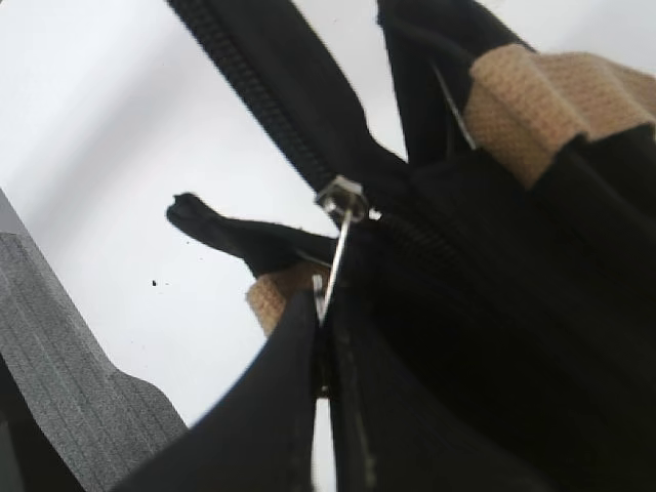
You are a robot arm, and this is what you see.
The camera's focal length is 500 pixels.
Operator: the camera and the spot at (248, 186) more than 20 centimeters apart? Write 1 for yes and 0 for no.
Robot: 1
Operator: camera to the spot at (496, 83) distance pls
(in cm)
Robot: 11
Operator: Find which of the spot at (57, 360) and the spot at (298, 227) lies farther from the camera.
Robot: spot at (57, 360)
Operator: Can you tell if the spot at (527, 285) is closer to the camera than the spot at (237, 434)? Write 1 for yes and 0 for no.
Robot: 0
